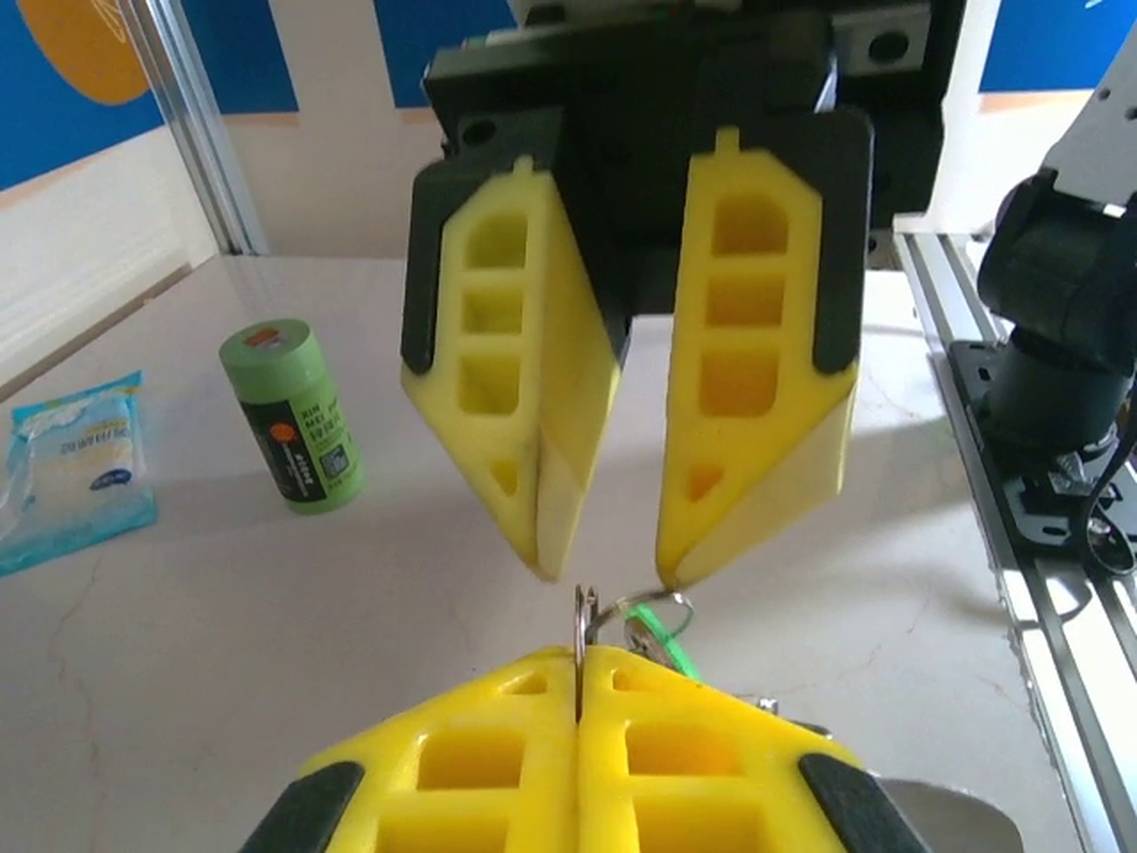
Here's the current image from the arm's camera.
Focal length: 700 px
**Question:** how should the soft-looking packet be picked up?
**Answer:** pinch it gently by an edge

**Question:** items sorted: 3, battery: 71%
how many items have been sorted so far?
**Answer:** 3 items have been sorted so far.

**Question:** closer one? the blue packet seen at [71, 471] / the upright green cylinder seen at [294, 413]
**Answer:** The upright green cylinder

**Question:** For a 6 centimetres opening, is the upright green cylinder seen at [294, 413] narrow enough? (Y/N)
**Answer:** Y

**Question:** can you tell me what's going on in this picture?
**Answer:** two robot grippers with yellow fingers are close together over a pale tabletop, and the nearer one is holding a metal ring with something bright green by it. a green cylinder with a black label and a blue and clear packet sit off to the left. there's a metal rail with black hardware along the right side.

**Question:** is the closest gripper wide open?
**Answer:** no, its two yellow fingers are closed together.

